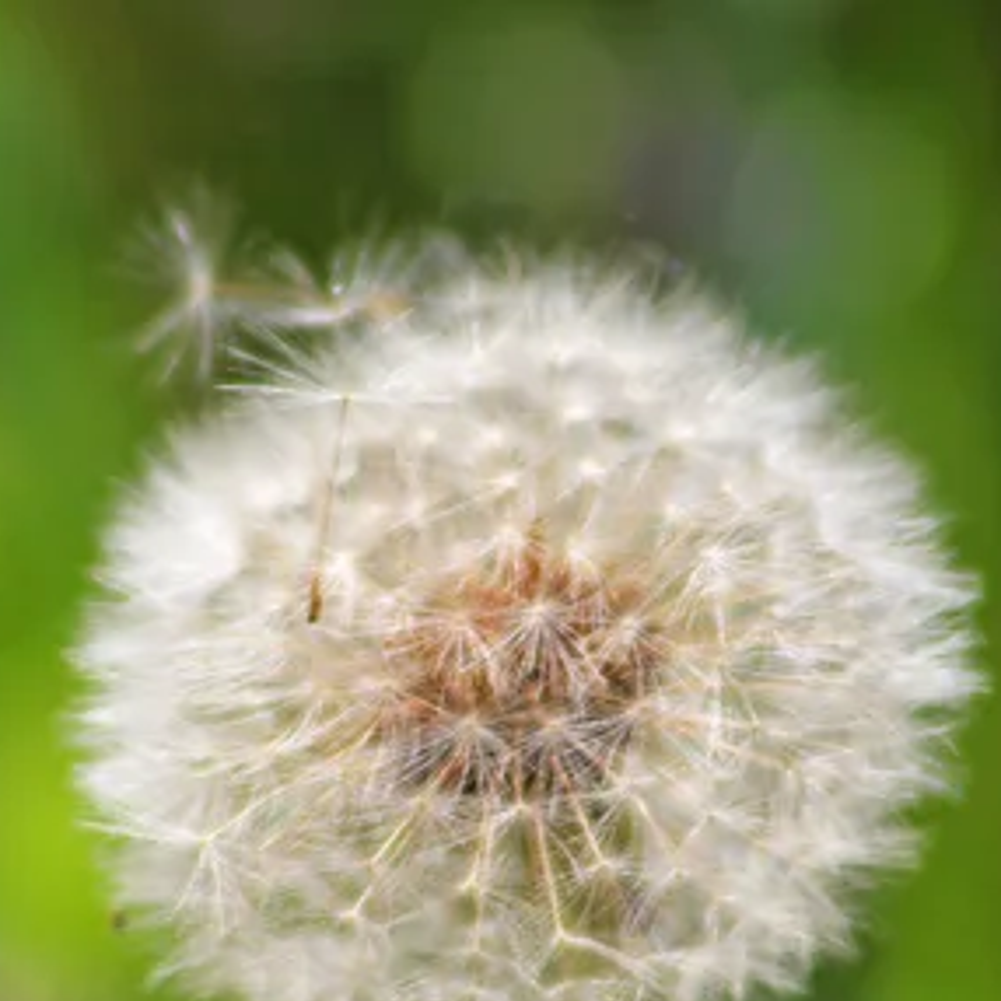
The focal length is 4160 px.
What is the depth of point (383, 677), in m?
0.204
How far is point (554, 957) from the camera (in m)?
0.196
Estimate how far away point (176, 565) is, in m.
0.218
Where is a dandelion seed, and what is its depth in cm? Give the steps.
Position in the image: (516, 673)
Edges: (124, 841), (922, 505)
Apparent size = √((922 − 124)² + (841 − 505)²) = 866 px
Real size ≈ 4.3 cm
Distance from the camera = focal length × real size ÷ apparent size = 4160 × 4.3 ÷ 866 = 20.7 cm
